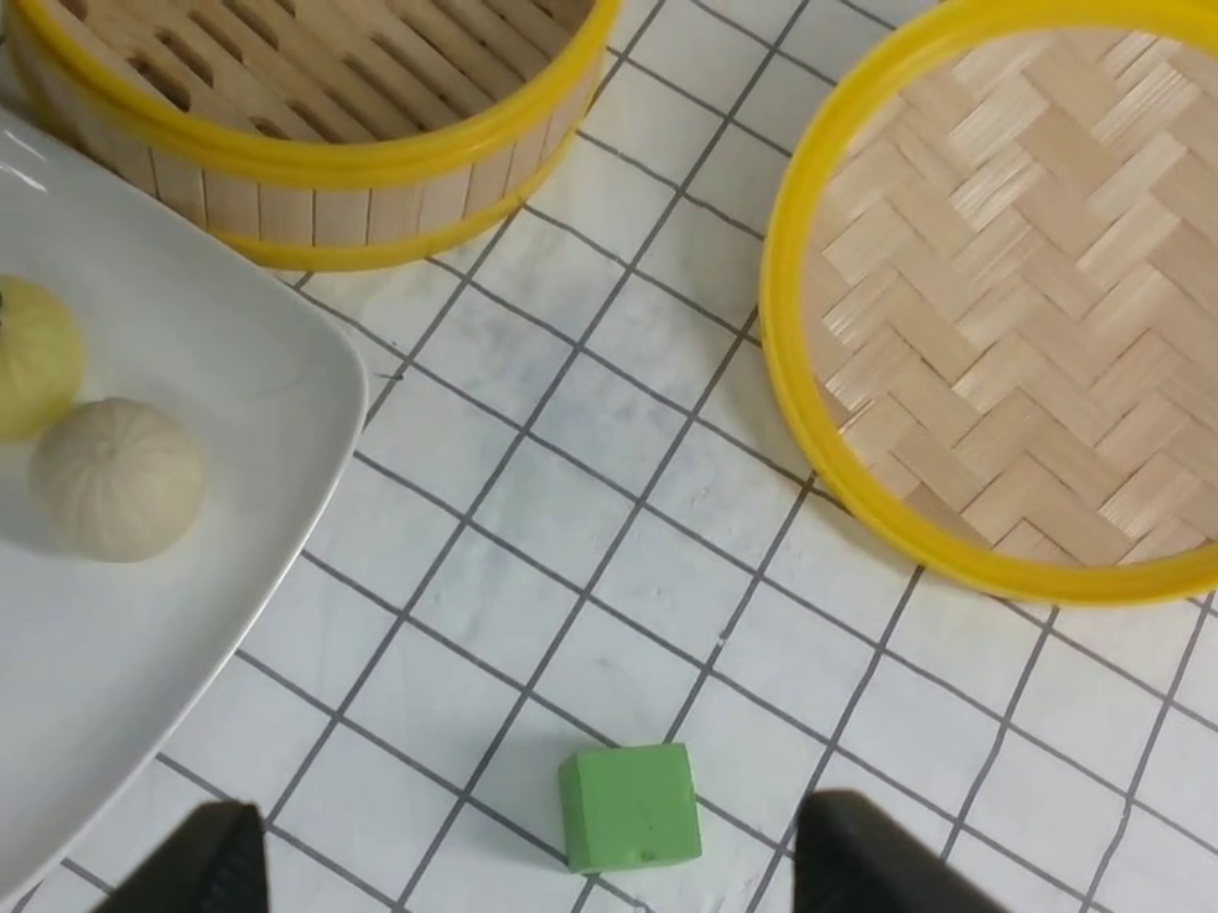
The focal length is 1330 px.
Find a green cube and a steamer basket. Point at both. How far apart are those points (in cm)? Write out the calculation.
Green cube: pixel (630, 811), depth ≈ 39.2 cm
Steamer basket: pixel (331, 156), depth ≈ 42.2 cm
Gap across the image ≈ 22.2 cm
Depth gap = 42.2 - 39.2 = 3.0 cm
Distance = sqrt(gap across the image^2 + depth gap^2) = sqrt(22.2^2 + 3.0^2) = 22.4 cm
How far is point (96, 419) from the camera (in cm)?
40.6
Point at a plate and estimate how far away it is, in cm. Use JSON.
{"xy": [25, 657], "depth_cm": 41.8}
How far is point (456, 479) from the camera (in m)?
0.46
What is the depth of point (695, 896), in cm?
42.2
